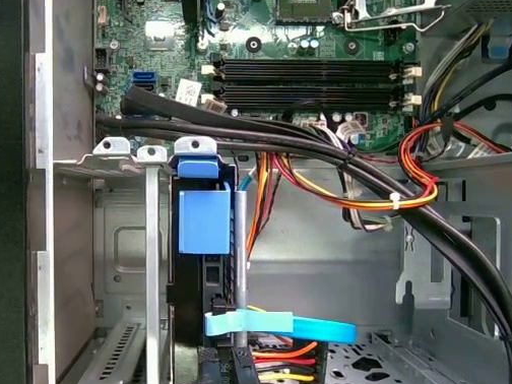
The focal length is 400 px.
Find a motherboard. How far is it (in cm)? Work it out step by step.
Location: (236, 36)
Edge pixels: (94, 53), (416, 53)
Size in the image = 416 − 94 = 322 px
Physical size ≈ 24.3 cm
Distance from the camera = focal length × physical size ÷ size in the image = 400 × 24.3 ÷ 322 = 30.2 cm
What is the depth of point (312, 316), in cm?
32.3
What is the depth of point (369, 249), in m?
0.33
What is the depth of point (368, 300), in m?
0.33
